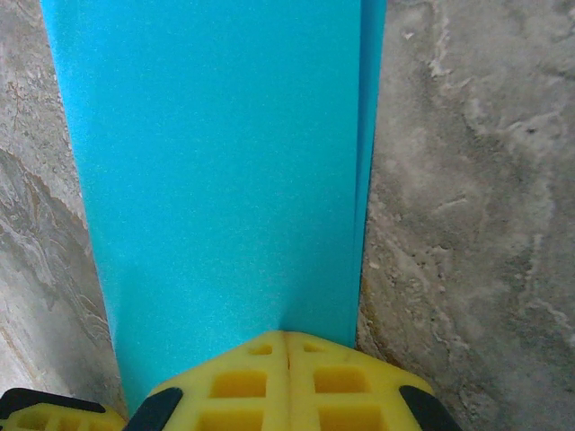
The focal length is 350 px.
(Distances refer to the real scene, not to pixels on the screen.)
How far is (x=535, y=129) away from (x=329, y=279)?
0.048m

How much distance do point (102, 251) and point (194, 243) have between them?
5.0 centimetres

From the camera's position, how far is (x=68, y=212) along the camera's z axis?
13.7 cm

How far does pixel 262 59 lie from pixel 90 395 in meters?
0.182

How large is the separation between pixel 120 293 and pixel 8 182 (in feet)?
0.275

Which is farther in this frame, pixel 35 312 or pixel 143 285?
pixel 35 312

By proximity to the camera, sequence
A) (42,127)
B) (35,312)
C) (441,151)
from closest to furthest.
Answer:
(441,151) < (42,127) < (35,312)

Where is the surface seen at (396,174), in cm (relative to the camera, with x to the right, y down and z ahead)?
(2.1, -0.8, 6.7)

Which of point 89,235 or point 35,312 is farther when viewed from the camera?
point 35,312

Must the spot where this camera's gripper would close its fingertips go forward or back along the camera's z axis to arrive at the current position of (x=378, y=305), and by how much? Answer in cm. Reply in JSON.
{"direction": "back", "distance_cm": 1.7}

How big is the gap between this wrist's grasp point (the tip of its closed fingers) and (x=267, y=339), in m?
0.012

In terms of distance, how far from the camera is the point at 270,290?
0.298ft

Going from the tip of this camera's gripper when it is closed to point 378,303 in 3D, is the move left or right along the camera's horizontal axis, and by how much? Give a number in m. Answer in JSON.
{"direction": "right", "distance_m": 0.019}

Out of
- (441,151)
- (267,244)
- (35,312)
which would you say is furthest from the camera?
(35,312)

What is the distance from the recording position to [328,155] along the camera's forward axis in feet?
0.239

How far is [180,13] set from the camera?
83mm

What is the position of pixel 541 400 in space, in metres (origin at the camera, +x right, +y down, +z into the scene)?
(0.046, 0.034, 0.064)

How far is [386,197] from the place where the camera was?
69 millimetres

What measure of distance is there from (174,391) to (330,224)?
0.145 feet

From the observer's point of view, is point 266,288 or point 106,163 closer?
point 266,288

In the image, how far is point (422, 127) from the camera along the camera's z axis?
0.063 m

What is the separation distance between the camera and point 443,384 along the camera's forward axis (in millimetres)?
73

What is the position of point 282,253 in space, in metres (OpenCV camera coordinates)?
(-0.001, 0.009, 0.086)

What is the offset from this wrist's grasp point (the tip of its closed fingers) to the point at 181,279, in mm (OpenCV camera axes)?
(-34, -16, 16)

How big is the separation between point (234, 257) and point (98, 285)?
0.256ft

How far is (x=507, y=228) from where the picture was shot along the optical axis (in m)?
0.060

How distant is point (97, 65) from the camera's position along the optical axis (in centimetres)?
10.4
